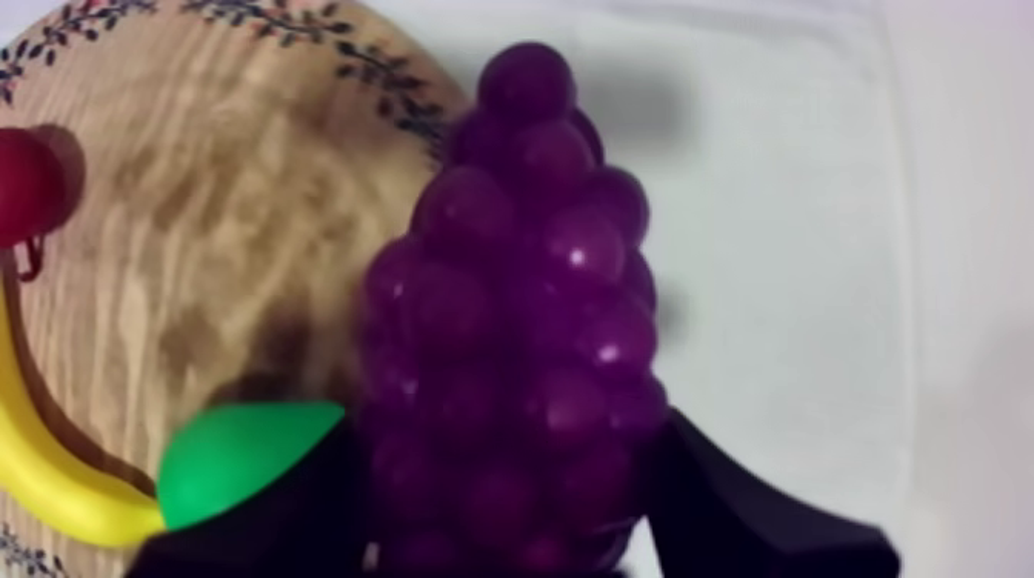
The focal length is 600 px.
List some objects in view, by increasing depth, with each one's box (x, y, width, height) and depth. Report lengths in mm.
- green plastic fruit: [157, 403, 188, 127], 166 mm
- yellow banana: [0, 286, 165, 261], 174 mm
- round wooden board: [0, 0, 465, 578], 210 mm

